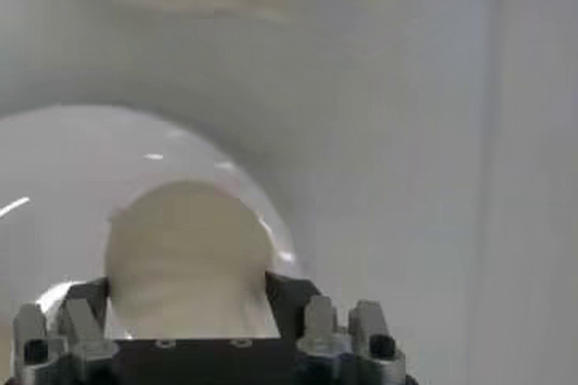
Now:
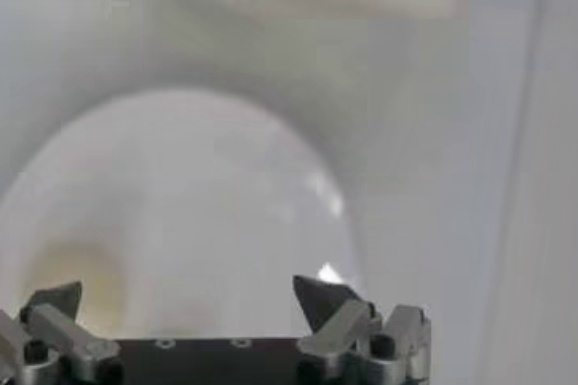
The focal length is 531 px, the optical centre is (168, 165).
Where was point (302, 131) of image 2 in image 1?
[232, 148]
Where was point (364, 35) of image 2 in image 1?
[302, 33]
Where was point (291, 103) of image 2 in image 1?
[217, 115]
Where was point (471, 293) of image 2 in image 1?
[439, 326]
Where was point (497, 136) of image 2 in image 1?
[459, 145]
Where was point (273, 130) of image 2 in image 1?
[194, 148]
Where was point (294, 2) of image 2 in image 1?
out of view
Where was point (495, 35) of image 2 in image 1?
[451, 31]
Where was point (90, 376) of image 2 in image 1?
on the gripper
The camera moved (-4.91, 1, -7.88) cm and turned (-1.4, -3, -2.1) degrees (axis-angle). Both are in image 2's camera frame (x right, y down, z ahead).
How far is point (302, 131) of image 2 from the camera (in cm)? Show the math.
Same point in image 1: (232, 148)
Lens distortion: small
Without the rotation = (232, 148) rotated by (1.4, 3, 2.1) degrees = (261, 138)
Parallax in x = 261 − 302 = -41 px
Pixels from centre = 261 − 168 = 93 px
Depth = (focal length × move right − pixels from centre × move ahead) ÷ parallax = (531 × (-4.91) − 93 × (-7.88)) ÷ (-41) = (-2607.21 − (-732.84)) ÷ (-41) = -1874.37 ÷ (-41) = 45.7 cm
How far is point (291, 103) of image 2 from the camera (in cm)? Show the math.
Same point in image 1: (217, 115)
Lens distortion: small
Without the rotation = (217, 115) rotated by (1.4, 3, 2.1) degrees = (247, 104)
Parallax in x = 247 − 291 = -44 px
Pixels from centre = 247 − 168 = 79 px
Depth = (focal length × move right − pixels from centre × move ahead) ÷ parallax = (531 × (-4.91) − 79 × (-7.88)) ÷ (-44) = (-2607.21 − (-622.52)) ÷ (-44) = -1984.69 ÷ (-44) = 45.1 cm
